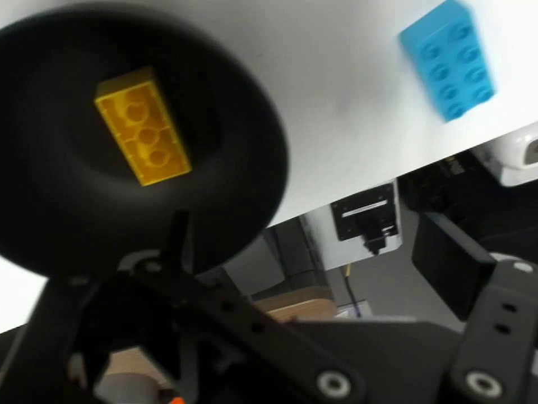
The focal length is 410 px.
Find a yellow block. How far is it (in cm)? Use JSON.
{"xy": [144, 133], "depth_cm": 21.6}
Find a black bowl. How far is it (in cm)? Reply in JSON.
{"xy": [45, 157], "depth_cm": 25.0}
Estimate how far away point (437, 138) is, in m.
0.285
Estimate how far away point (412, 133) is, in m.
0.281
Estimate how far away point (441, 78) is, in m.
0.240
